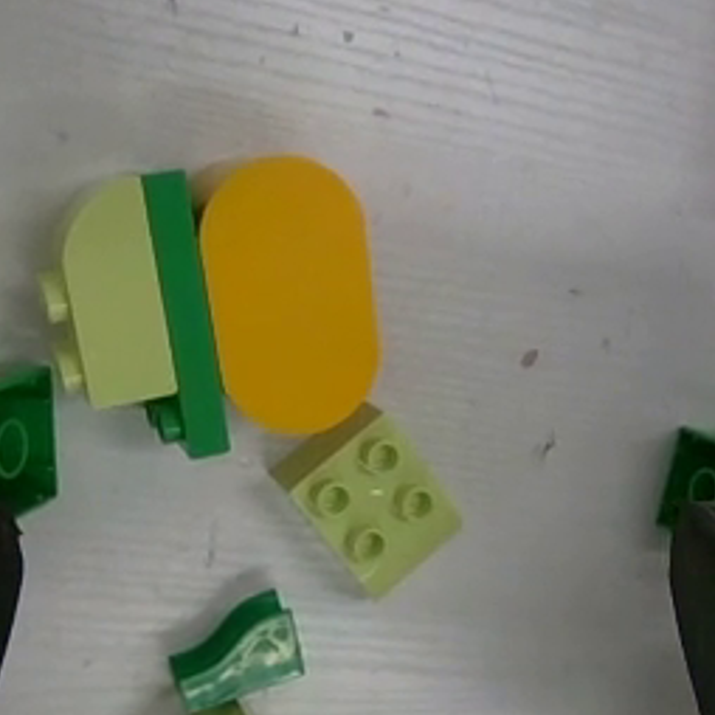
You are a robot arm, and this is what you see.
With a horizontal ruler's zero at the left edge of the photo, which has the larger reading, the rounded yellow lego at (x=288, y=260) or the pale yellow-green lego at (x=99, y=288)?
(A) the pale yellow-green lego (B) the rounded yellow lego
B
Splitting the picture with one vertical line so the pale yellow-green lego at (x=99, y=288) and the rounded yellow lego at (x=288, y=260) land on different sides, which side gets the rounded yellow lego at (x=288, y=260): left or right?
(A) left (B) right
B
